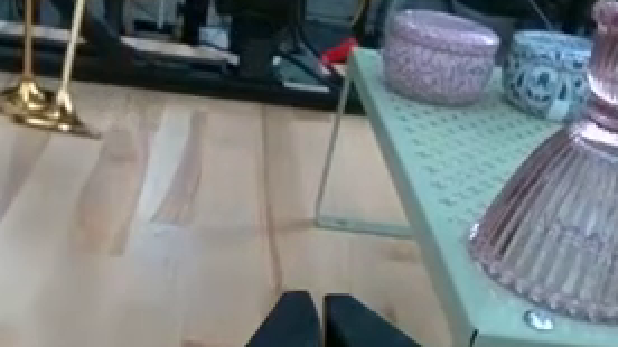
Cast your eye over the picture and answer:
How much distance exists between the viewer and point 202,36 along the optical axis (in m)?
0.790

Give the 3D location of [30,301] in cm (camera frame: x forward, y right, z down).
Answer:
(39.8, -15.8, 7.2)

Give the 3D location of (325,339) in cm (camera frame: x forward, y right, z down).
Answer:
(9.0, 0.2, 2.1)

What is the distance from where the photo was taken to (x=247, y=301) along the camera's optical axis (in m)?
0.435

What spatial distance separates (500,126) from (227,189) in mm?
248

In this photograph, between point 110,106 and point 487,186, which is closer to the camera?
point 487,186

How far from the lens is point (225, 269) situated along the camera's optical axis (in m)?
0.464

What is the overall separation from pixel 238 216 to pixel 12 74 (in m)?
0.330

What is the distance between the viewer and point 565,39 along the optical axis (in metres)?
0.417

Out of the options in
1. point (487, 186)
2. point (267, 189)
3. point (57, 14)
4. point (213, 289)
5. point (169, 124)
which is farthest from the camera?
point (57, 14)

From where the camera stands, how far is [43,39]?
751 mm

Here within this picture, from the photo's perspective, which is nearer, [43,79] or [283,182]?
[283,182]

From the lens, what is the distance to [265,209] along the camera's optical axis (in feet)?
1.793

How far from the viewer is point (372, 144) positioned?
0.693m

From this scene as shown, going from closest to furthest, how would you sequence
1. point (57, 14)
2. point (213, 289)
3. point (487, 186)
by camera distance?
point (487, 186)
point (213, 289)
point (57, 14)

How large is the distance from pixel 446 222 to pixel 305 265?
22.0 cm

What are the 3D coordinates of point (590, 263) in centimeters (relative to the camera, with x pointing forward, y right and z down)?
(22.7, 8.6, 2.8)

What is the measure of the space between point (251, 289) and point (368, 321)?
36.1 cm

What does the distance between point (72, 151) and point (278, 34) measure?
0.261 m

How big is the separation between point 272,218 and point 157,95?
0.823 ft

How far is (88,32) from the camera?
726mm

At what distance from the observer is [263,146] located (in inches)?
25.65

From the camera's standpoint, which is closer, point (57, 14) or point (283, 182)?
point (283, 182)
